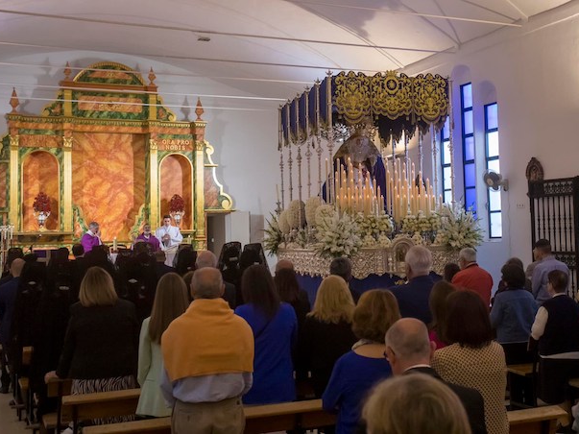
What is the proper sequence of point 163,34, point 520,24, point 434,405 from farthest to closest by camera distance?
point 163,34, point 520,24, point 434,405

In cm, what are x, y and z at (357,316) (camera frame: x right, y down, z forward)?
(36, 52, 377)

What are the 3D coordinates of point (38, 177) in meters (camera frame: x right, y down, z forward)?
(-6.56, -1.04, 18.91)

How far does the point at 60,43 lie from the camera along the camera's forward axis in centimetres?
1814

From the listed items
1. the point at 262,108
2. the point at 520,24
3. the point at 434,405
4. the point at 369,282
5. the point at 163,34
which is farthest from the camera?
the point at 262,108

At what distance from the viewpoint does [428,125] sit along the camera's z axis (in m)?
13.0

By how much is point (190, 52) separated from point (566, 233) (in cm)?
1087

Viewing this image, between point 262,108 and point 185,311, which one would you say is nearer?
point 185,311

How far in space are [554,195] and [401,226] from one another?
2.96 meters

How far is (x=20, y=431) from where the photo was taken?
7.35 meters

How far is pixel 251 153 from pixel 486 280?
46.4 ft

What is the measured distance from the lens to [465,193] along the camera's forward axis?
1551cm

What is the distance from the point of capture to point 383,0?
14281 mm

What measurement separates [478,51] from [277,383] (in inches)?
453

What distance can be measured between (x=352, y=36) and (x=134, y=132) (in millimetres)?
6844

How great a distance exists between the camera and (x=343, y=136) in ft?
45.9

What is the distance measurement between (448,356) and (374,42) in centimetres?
1368

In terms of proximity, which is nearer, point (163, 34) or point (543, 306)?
point (543, 306)

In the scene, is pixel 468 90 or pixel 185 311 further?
pixel 468 90

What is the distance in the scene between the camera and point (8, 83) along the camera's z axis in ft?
59.9

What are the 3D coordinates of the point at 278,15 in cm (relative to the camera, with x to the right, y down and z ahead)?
(-23, -439, 1574)

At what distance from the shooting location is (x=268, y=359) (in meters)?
4.84

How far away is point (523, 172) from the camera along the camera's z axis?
13480mm
